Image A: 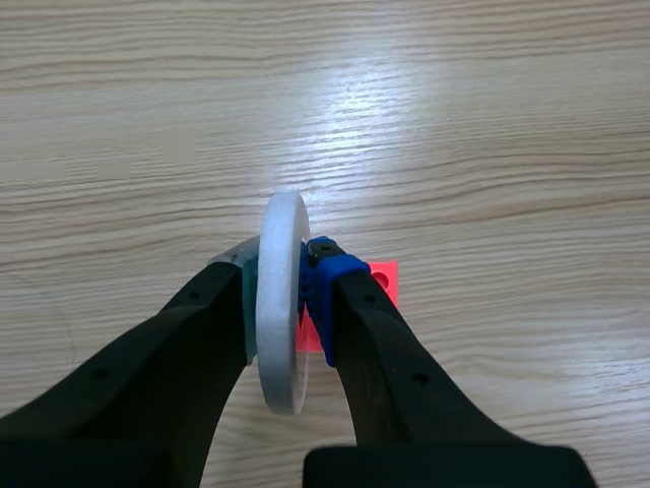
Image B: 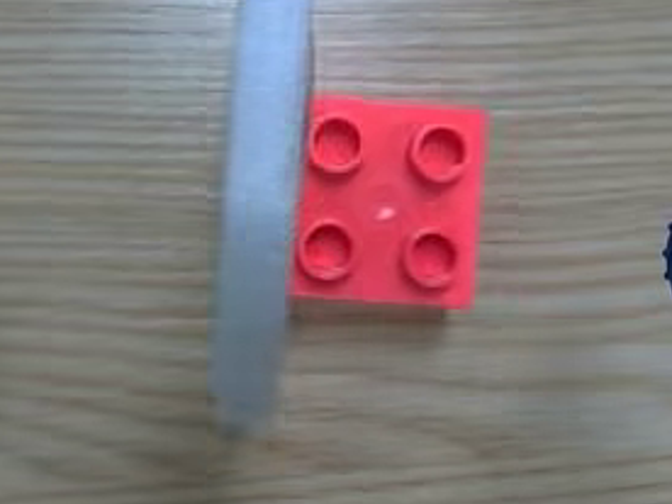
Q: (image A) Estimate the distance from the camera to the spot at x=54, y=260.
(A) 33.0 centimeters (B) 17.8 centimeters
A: B
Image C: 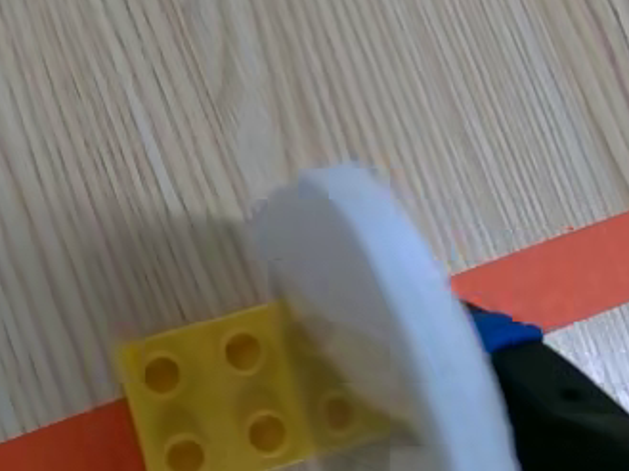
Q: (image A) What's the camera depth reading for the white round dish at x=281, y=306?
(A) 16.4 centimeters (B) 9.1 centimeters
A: B
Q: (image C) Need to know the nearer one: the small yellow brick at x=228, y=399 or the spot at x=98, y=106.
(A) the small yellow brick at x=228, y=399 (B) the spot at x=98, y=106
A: A
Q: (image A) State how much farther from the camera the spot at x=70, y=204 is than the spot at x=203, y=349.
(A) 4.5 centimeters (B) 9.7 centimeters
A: B
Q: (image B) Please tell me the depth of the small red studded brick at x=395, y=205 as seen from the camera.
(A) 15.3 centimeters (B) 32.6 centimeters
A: A
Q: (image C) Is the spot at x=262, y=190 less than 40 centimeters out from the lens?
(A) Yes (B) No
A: A
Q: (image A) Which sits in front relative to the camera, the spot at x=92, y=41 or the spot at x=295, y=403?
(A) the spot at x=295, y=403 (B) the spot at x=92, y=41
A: A
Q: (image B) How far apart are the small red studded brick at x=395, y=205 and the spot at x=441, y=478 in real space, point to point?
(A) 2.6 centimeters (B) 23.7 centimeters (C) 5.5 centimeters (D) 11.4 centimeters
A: C
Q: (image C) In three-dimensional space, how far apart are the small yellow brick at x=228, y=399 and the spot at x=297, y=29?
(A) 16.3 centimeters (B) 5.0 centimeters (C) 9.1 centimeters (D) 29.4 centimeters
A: C
